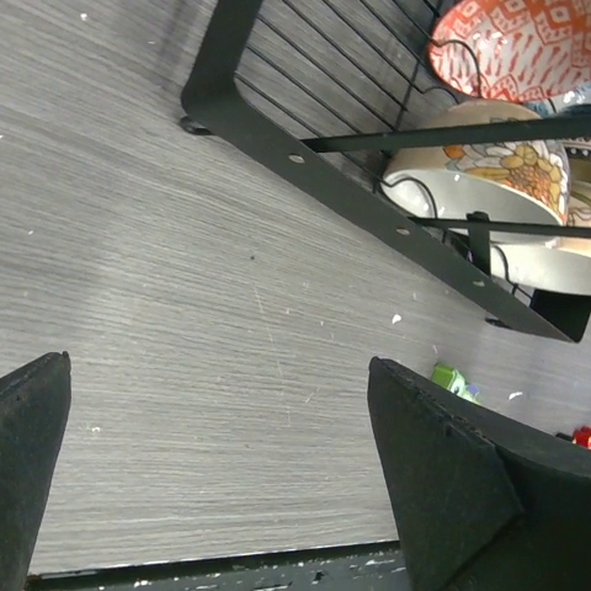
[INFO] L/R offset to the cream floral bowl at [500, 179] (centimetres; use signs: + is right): 15.4
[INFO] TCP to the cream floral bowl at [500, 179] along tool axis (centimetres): 15.7
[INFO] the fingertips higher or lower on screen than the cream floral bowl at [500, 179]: lower
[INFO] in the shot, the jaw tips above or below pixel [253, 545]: above
